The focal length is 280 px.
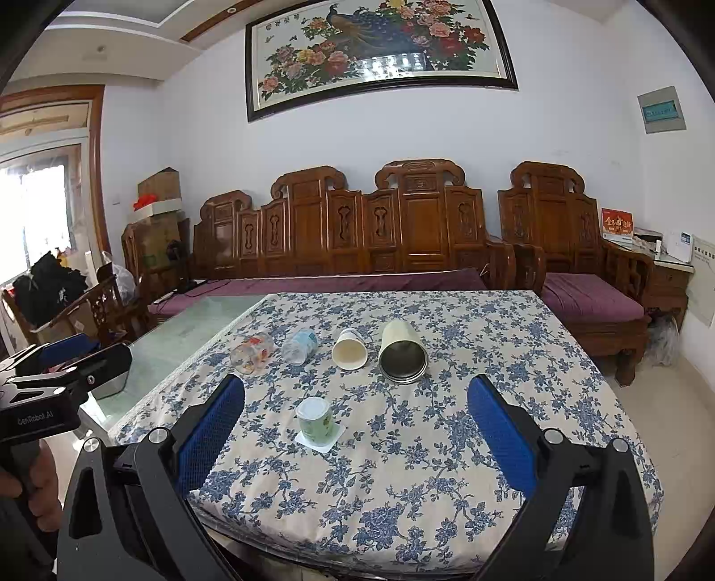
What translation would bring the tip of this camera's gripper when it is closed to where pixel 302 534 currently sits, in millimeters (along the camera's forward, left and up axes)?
(104, 64, -238)

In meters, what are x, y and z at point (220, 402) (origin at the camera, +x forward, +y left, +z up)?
(0.090, 0.051, -0.038)

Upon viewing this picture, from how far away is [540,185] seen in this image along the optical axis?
4.069 ft

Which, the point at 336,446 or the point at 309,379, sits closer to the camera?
the point at 336,446

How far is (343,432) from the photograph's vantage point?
0.396 m

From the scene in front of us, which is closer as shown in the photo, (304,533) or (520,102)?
(304,533)

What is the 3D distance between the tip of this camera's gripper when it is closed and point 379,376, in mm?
410

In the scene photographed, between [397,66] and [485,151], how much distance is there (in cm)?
76.5

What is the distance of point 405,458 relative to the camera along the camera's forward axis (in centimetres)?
33.5

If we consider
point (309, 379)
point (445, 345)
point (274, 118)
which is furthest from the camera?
point (274, 118)

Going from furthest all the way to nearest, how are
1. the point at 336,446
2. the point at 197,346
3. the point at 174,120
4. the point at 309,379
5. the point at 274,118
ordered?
the point at 174,120
the point at 274,118
the point at 197,346
the point at 309,379
the point at 336,446

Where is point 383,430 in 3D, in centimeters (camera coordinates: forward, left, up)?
(39.2, -4.2, -19.9)

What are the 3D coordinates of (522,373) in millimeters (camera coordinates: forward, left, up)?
(458, -327, -142)

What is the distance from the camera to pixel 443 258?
147.6cm

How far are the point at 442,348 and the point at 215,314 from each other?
2.606 feet

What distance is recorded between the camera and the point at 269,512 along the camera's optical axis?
0.850 feet

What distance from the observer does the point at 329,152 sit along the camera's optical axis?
1.551m

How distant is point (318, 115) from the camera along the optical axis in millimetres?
1473

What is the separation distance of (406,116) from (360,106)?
294mm

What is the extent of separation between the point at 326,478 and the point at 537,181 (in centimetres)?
171.6

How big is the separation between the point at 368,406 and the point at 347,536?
239 mm

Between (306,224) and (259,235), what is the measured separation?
1.216 ft

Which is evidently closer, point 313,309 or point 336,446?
point 336,446

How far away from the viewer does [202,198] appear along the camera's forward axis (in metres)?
1.902

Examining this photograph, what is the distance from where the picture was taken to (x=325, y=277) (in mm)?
1609

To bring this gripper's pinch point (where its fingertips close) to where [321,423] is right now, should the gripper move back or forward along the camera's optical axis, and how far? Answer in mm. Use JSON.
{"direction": "forward", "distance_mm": 229}

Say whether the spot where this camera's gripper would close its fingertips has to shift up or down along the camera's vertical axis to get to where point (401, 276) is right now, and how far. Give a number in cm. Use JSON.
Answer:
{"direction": "up", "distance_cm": 17.0}
